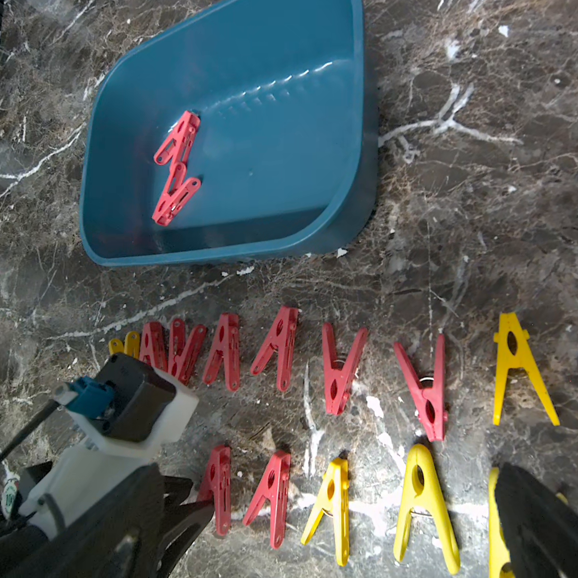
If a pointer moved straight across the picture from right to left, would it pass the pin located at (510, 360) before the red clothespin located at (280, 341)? yes
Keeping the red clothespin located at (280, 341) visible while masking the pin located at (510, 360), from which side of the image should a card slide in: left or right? right
